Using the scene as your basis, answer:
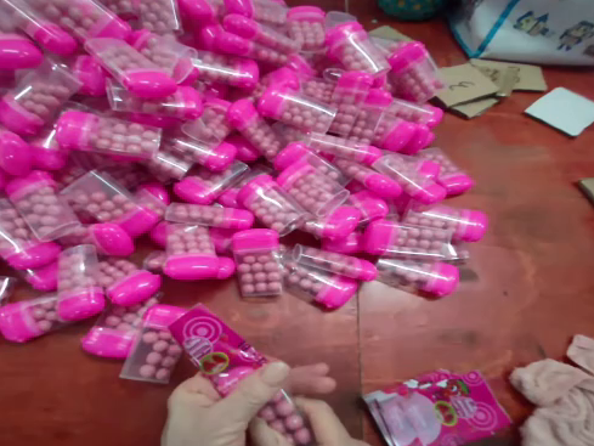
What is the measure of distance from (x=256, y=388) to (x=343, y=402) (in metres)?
0.110

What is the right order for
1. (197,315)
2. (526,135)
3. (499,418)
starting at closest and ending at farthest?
(197,315) → (499,418) → (526,135)

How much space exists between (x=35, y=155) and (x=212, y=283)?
184 mm

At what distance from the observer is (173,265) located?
0.268 metres

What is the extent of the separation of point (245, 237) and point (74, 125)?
0.533 feet

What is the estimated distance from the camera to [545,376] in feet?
0.935

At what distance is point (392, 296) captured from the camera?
1.077ft

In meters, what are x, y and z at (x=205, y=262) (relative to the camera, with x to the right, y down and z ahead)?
(-0.069, 0.040, 0.280)

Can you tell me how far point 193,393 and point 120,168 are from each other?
0.253 metres

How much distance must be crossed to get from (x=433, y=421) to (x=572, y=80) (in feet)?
1.879

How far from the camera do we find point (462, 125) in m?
0.465

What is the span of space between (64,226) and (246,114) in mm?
191

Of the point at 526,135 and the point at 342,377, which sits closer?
the point at 342,377

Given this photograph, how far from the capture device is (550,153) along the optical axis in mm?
461

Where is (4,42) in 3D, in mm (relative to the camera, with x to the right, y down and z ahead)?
(-203, -164, 268)

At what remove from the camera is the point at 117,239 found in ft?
0.933

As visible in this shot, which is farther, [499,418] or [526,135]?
[526,135]

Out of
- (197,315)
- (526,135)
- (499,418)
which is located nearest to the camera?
(197,315)

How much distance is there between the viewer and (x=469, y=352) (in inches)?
12.01

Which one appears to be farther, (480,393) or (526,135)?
(526,135)

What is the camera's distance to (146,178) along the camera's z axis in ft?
1.134

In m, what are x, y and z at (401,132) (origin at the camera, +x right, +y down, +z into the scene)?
(0.099, -0.115, 0.389)

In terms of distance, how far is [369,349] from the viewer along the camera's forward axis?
11.66 inches
